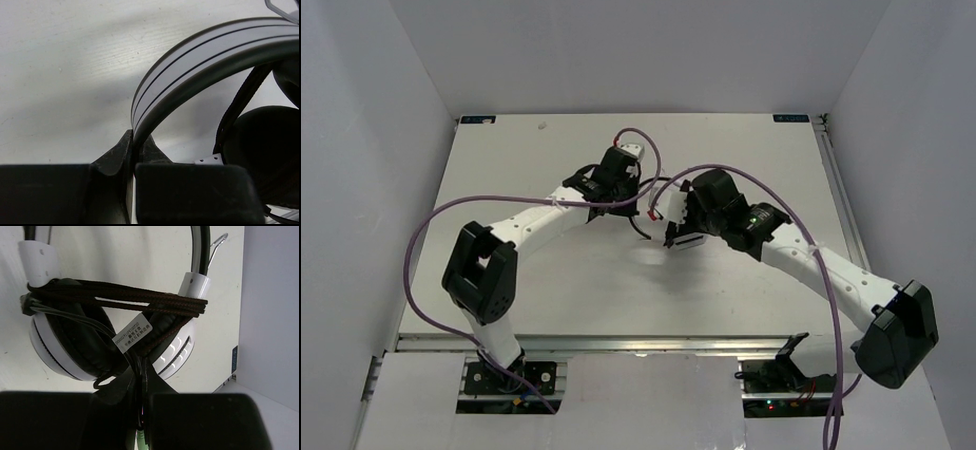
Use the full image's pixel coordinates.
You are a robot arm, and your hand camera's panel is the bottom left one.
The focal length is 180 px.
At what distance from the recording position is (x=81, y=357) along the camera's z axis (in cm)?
15.2

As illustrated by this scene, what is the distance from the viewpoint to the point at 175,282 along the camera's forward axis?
37.4cm

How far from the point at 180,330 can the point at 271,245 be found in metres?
0.454

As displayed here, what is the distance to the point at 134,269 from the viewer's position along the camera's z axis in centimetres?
31.1

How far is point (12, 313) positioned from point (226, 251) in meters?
0.460

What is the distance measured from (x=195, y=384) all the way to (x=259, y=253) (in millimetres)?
390

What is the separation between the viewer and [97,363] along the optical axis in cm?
15.6

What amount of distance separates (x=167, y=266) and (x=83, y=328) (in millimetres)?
259

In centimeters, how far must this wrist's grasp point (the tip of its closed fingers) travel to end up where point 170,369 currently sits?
2.9

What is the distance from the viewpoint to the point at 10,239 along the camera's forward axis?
207mm

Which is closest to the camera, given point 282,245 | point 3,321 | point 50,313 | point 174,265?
point 50,313

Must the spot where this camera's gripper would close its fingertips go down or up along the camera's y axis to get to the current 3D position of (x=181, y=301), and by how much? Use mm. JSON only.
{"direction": "up", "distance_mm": 47}

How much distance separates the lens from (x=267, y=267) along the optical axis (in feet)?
1.532

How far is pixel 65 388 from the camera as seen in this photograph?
0.297 meters

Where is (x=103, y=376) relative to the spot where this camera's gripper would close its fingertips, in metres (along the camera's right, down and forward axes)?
(-0.035, 0.016, 0.016)

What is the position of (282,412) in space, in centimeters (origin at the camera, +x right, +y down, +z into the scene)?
(42.9, 22.9, 58.2)

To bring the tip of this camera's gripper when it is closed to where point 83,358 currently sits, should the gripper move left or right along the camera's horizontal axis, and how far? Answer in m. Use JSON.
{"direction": "left", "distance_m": 0.050}

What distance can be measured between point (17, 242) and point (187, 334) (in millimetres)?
222

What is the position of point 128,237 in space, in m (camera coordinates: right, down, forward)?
(-0.033, -0.164, 0.288)

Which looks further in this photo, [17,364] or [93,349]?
[17,364]

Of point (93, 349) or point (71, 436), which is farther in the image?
point (93, 349)

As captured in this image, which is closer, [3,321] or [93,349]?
[93,349]

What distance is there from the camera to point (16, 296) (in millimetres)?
224

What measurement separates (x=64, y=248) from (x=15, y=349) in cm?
14.8

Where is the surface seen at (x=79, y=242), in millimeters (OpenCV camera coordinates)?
(-96, -135, 249)

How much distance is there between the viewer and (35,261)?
5.43 inches

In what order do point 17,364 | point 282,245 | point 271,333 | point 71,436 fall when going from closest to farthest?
point 71,436 → point 17,364 → point 282,245 → point 271,333
